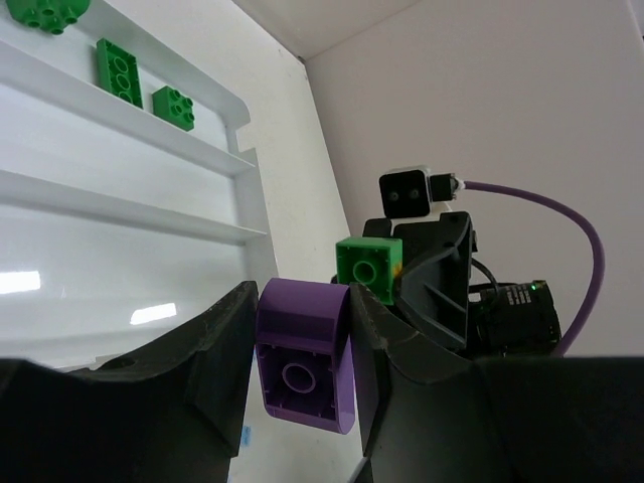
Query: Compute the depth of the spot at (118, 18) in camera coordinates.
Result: 0.311 meters.
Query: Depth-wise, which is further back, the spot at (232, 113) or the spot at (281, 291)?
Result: The spot at (232, 113).
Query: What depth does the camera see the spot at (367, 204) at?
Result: 0.799 meters.
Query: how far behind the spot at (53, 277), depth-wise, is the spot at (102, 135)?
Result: 0.061 meters.
